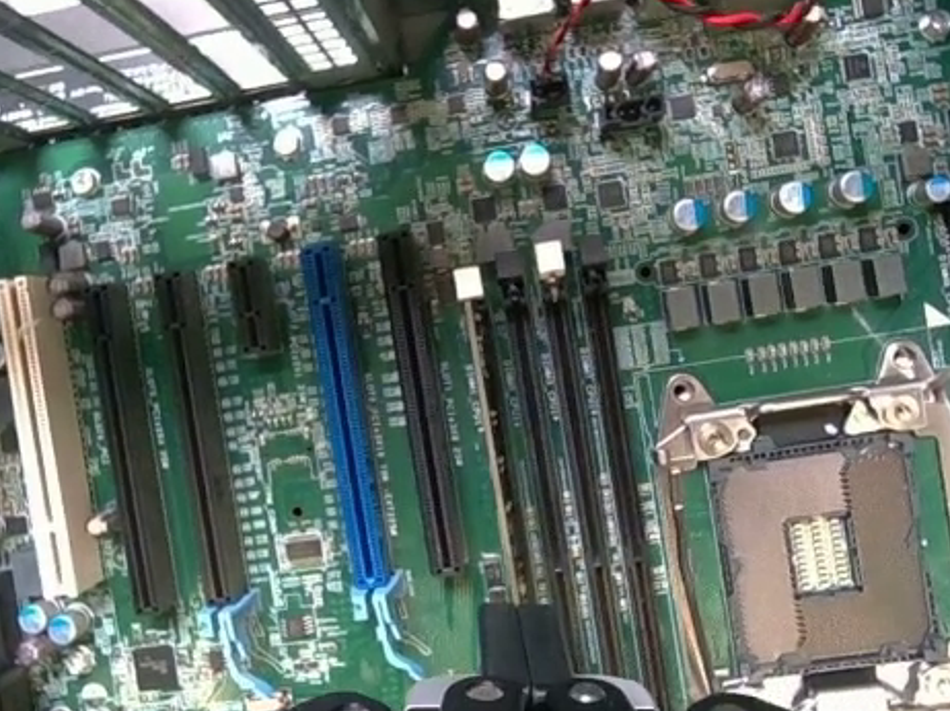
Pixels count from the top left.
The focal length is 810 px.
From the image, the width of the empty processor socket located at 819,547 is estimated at 5 cm.
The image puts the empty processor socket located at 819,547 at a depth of 21 cm.
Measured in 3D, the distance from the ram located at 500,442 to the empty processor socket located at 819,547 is 9 cm.
